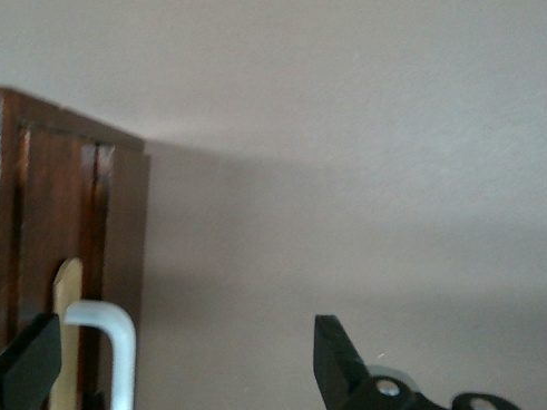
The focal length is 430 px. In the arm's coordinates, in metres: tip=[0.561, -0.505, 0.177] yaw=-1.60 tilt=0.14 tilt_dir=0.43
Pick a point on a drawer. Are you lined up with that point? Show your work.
Drawer: at (67, 237)
Going straight down, the gripper lands at: (216, 260)
Error right in the picture ≈ -0.060 m
Error up in the picture ≈ 0.034 m
Picture right, in the arm's axes = (cos(yaw), sin(yaw)) = (cos(-1.60), sin(-1.60)) = (-0.029, -1.000)
Picture up, in the arm's axes = (-sin(yaw), cos(yaw)) = (1.000, -0.029)
Move = error right × picture right + error up × picture up = -0.060 × (-0.029, -1.000) + 0.034 × (1.000, -0.029) = (0.036, 0.059) m
Goal = tip + move = (0.561, -0.505) + (0.036, 0.059) = (0.597, -0.446) m
Distance to move = √(0.036² + 0.059²) = 0.069 m
Lined up (within 0.02 m)? 0.069 ≥ 0.02, so no
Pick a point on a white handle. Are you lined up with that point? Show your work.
White handle: at (123, 361)
Going straight down, the gripper lands at: (216, 260)
Error right in the picture ≈ -0.034 m
Error up in the picture ≈ -0.022 m
Picture right, in the arm's axes = (cos(yaw), sin(yaw)) = (cos(-1.60), sin(-1.60)) = (-0.029, -1.000)
Picture up, in the arm's axes = (-sin(yaw), cos(yaw)) = (1.000, -0.029)
Move = error right × picture right + error up × picture up = -0.034 × (-0.029, -1.000) + (-0.022) × (1.000, -0.029) = (-0.021, 0.035) m
Goal = tip + move = (0.561, -0.505) + (-0.021, 0.035) = (0.540, -0.470) m
Distance to move = √((-0.021)² + 0.035²) = 0.041 m
Lined up (within 0.02 m)? 0.041 ≥ 0.02, so no
